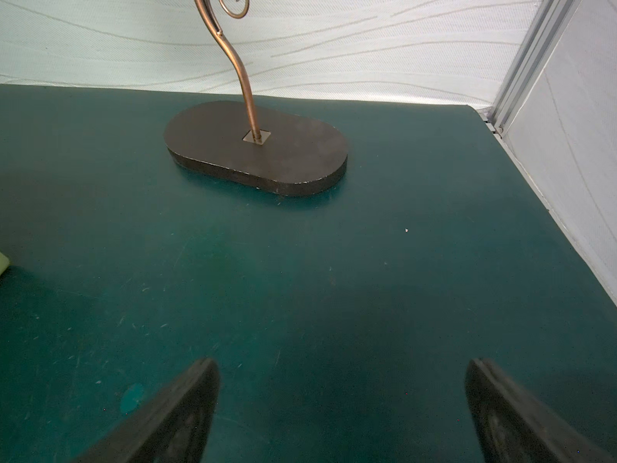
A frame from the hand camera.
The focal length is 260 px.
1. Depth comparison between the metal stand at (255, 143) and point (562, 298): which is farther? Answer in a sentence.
Of the metal stand at (255, 143) and point (562, 298), the more remote from the camera is the metal stand at (255, 143).
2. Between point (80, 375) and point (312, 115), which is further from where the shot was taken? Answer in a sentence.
Of point (312, 115) and point (80, 375), the more remote from the camera is point (312, 115).
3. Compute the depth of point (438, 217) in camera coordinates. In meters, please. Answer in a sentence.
Seen from the camera, point (438, 217) lies at a depth of 0.27m.
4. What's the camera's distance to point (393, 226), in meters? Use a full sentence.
The distance from the camera to point (393, 226) comes out to 0.26m.
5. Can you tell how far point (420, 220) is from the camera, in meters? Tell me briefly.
Point (420, 220) lies at roughly 0.27m from the camera.
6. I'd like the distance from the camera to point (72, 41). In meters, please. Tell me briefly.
From the viewpoint of this photo, point (72, 41) is 0.40m away.
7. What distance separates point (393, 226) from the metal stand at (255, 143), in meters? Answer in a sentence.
Measured in 3D, the distance from point (393, 226) to the metal stand at (255, 143) is 0.18m.
